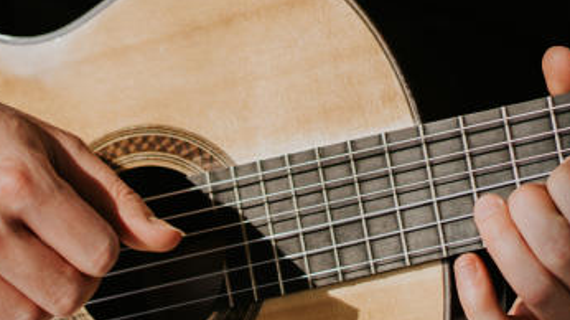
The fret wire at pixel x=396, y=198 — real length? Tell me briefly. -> around 7 centimetres
